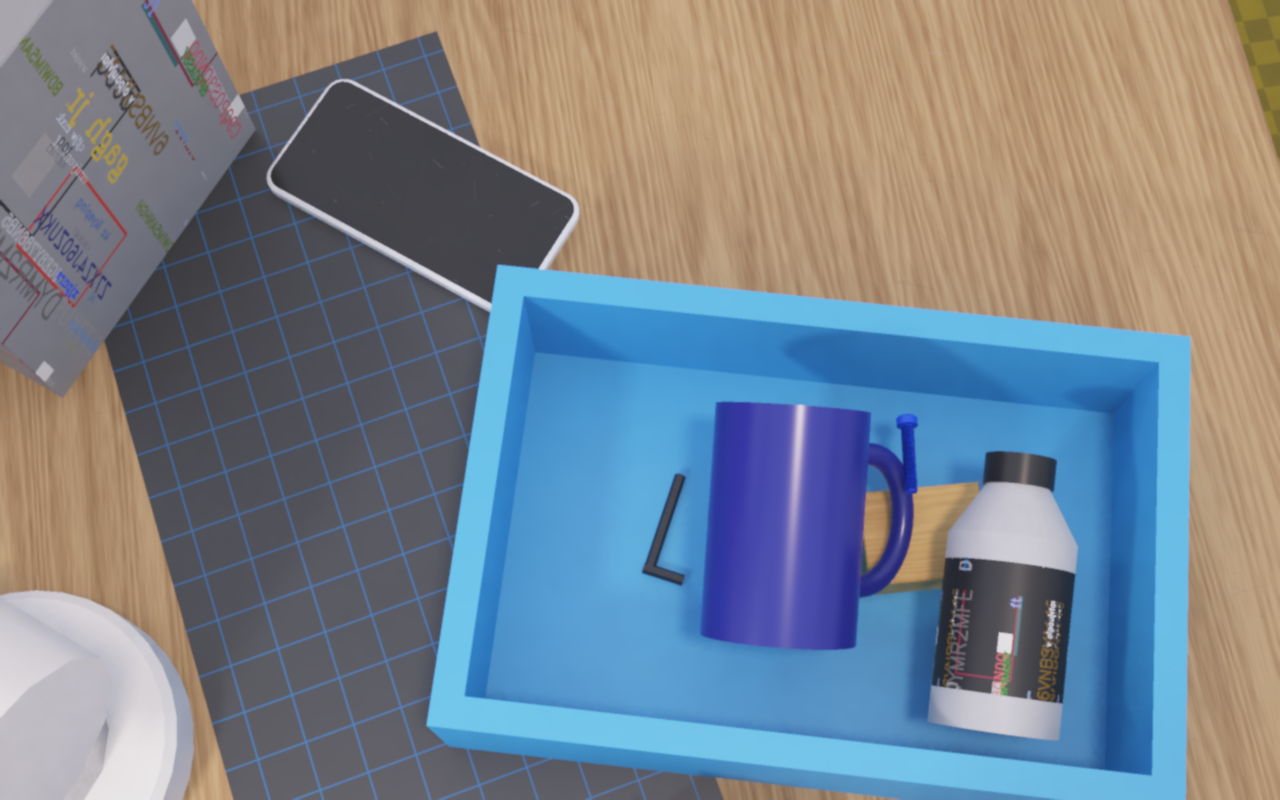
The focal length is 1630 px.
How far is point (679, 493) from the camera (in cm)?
74.9
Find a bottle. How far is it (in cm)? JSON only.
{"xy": [1006, 605], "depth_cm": 66.0}
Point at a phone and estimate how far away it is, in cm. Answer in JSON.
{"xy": [419, 192], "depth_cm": 79.5}
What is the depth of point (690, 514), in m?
0.749
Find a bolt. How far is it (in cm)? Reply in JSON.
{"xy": [908, 451], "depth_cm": 70.9}
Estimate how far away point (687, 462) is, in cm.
75.7
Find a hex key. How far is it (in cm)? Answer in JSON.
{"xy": [662, 534], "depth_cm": 74.1}
